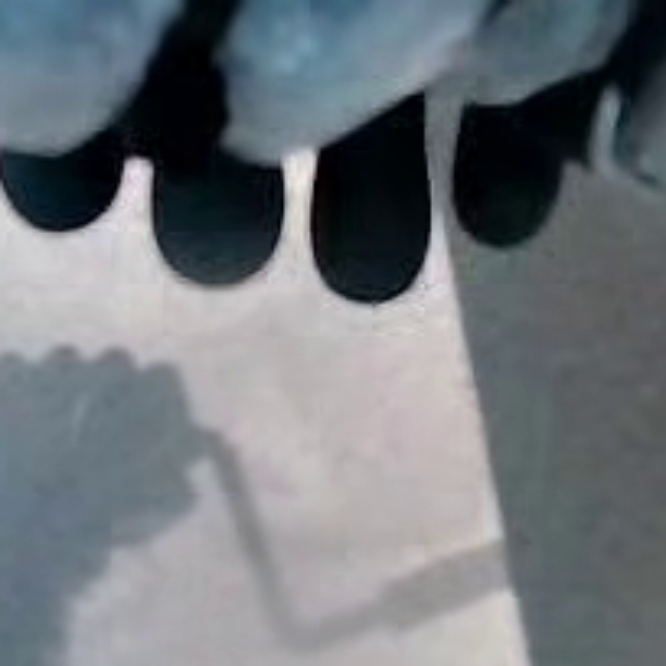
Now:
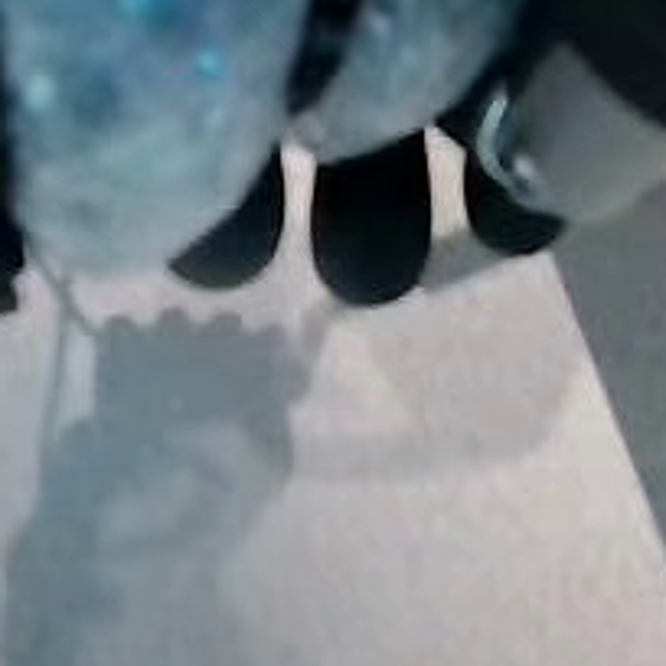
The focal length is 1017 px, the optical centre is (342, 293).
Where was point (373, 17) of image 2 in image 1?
on the gripper
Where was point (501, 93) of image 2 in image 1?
on the gripper
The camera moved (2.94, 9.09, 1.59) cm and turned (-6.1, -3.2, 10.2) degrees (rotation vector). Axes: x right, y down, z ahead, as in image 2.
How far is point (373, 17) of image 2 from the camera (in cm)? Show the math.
Match in image 1: it moves with the camera, so can't triangulate
Depth by eye ≈ 8.1 cm
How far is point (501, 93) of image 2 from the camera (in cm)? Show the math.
Match in image 1: it moves with the camera, so can't triangulate
Depth by eye ≈ 10.5 cm
